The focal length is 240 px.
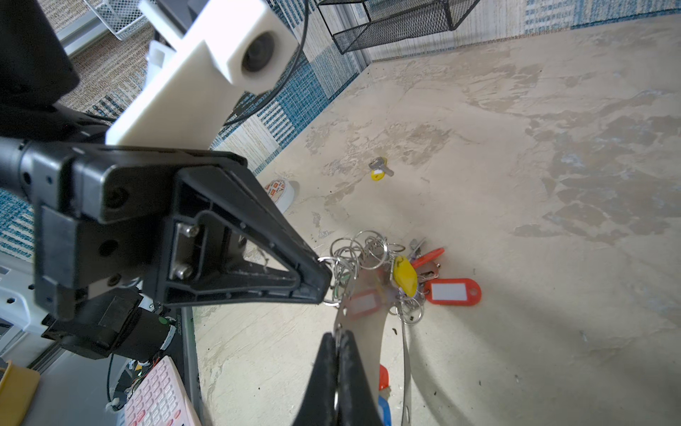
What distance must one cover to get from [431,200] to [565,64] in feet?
0.844

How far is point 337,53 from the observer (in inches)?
28.55

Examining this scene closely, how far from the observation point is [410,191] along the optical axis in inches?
12.86

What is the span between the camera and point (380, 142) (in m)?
0.436

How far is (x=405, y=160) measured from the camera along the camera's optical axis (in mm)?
370

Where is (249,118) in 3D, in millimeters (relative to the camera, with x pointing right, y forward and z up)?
(-238, 650, 232)

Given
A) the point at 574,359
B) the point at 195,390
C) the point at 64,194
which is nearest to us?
the point at 64,194

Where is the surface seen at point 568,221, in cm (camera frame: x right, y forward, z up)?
(20.5, 21.2, -0.9)

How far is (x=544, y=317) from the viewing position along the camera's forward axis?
182 millimetres

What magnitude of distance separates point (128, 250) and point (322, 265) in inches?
3.28

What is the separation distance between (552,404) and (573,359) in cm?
3.2

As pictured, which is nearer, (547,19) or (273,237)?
(273,237)

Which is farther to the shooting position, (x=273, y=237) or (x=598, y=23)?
(x=598, y=23)

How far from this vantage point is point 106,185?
0.079 metres

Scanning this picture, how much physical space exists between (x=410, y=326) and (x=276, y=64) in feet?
0.735

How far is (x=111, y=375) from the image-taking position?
1.353 ft

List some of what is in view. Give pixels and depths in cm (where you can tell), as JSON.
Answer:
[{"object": "tape roll", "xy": [282, 190], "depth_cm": 46.2}, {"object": "keys", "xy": [379, 170], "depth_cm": 38.7}, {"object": "keyring", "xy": [365, 331]}]

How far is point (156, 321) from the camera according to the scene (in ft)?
1.244
